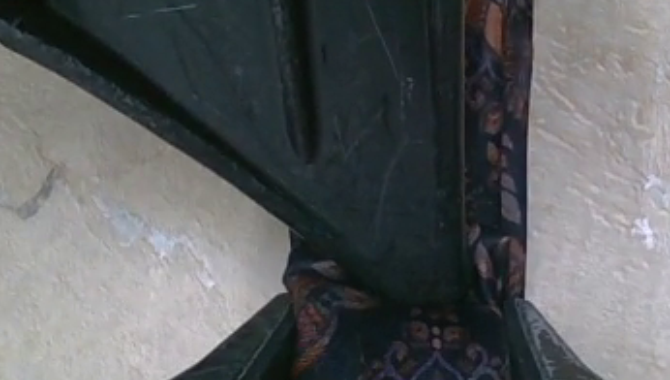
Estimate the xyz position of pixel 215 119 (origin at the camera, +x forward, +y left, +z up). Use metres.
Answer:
(0.123, 0.017, 0.010)

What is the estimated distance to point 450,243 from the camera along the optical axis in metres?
0.130

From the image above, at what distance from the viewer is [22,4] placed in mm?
114

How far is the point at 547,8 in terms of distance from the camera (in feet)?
0.545

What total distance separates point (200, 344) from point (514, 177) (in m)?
0.066

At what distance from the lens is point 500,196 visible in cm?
14.7

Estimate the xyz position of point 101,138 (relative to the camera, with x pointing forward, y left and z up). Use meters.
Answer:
(0.174, 0.046, 0.010)

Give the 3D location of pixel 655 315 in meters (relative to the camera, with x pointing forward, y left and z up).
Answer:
(0.148, -0.059, -0.023)

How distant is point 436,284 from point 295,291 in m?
0.025

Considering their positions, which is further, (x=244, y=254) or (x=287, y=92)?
(x=244, y=254)

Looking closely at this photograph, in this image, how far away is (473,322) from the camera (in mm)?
136

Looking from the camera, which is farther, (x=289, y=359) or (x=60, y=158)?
(x=60, y=158)

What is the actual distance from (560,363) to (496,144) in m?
0.049

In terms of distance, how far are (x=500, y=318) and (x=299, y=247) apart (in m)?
0.036

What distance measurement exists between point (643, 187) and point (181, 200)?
9.0 centimetres

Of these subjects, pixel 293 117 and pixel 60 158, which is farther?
pixel 60 158

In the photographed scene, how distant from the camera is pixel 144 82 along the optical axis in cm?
12.0

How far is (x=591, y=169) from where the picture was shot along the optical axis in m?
0.157

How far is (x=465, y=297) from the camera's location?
13.8cm

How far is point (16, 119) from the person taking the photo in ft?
0.584
